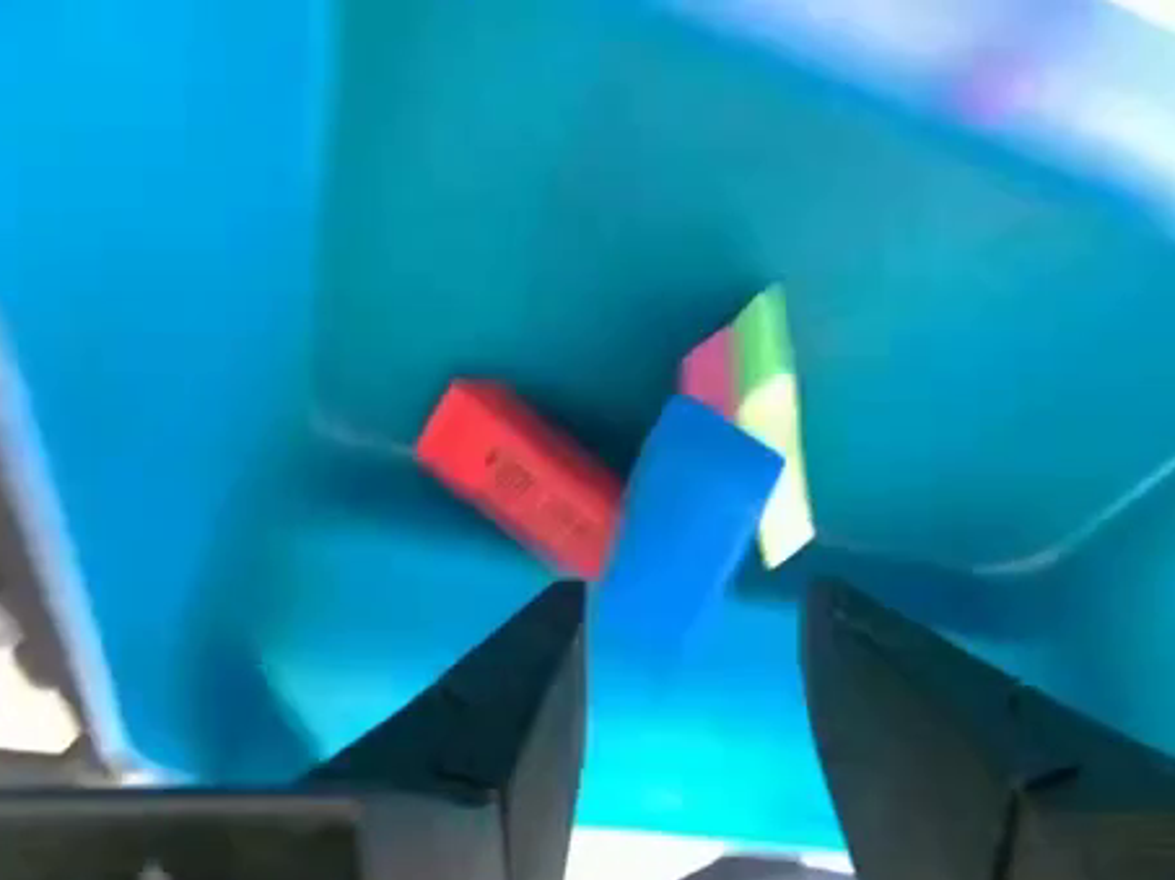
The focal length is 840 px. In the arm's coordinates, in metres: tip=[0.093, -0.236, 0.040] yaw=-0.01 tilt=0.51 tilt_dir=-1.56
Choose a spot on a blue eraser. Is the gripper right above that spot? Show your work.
Blue eraser: at (691, 520)
Spot straight below the gripper: (674, 491)
Offset right in the image ≈ 0.002 m
Offset up in the image ≈ -0.004 m
Image right, in the arm's axes = (cos(yaw), sin(yaw)) = (cos(-0.01), sin(-0.01)) = (1.000, -0.010)
Image up, in the arm's axes = (-sin(yaw), cos(yaw)) = (0.010, 1.000)
Move = offset right * image right + offset up * image up = 0.002 * (1.000, -0.010) + (-0.004) * (0.010, 1.000) = (0.002, -0.004) m
New position = tip + move = (0.093, -0.236) + (0.002, -0.004) = (0.095, -0.240) m
Length of the move = sqrt(0.002^2 + (-0.004)^2) = 0.004 m
Lined up (within 0.02 m)? 0.004 < 0.02, so yes
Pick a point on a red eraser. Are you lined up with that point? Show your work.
Red eraser: at (520, 473)
Spot straight below the gripper: (674, 491)
Offset right in the image ≈ -0.026 m
Offset up in the image ≈ -0.017 m (as if seen from straight overhead; perspective puts the point's pixel above the landing spot)
Image right, in the arm's axes = (cos(yaw), sin(yaw)) = (cos(-0.01), sin(-0.01)) = (1.000, -0.010)
Image up, in the arm's axes = (-sin(yaw), cos(yaw)) = (0.010, 1.000)
Move = offset right * image right + offset up * image up = -0.026 * (1.000, -0.010) + (-0.017) * (0.010, 1.000) = (-0.026, -0.017) m
New position = tip + move = (0.093, -0.236) + (-0.026, -0.017) = (0.067, -0.253) m
Length of the move = sqrt((-0.026)^2 + (-0.017)^2) = 0.031 m
Lined up (within 0.02 m)? 0.031 >= 0.02, so no
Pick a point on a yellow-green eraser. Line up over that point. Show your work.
Yellow-green eraser: at (763, 414)
Spot straight below the gripper: (674, 491)
Offset right in the image ≈ 0.014 m
Offset up in the image ≈ 0.003 m
Image right, in the arm's axes = (cos(yaw), sin(yaw)) = (cos(-0.01), sin(-0.01)) = (1.000, -0.010)
Image up, in the arm's axes = (-sin(yaw), cos(yaw)) = (0.010, 1.000)
Move = offset right * image right + offset up * image up = 0.014 * (1.000, -0.010) + 0.003 * (0.010, 1.000) = (0.014, 0.003) m
New position = tip + move = (0.093, -0.236) + (0.014, 0.003) = (0.107, -0.233) m
Length of the move = sqrt(0.014^2 + 0.003^2) = 0.014 m
Lined up already (within 0.02 m)? 0.014 < 0.02, so yes
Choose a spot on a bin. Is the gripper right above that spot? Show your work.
Bin: at (162, 390)
Spot straight below the gripper: (674, 491)
Offset right in the image ≈ -0.055 m
Offset up in the image ≈ 0.037 m
Image right, in the arm's axes = (cos(yaw), sin(yaw)) = (cos(-0.01), sin(-0.01)) = (1.000, -0.010)
Image up, in the arm's axes = (-sin(yaw), cos(yaw)) = (0.010, 1.000)
Move = offset right * image right + offset up * image up = -0.055 * (1.000, -0.010) + 0.037 * (0.010, 1.000) = (-0.055, 0.038) m
New position = tip + move = (0.093, -0.236) + (-0.055, 0.038) = (0.038, -0.198) m
Length of the move = sqrt((-0.055)^2 + 0.038^2) = 0.067 m
Lined up (within 0.02 m)? 0.067 >= 0.02, so no
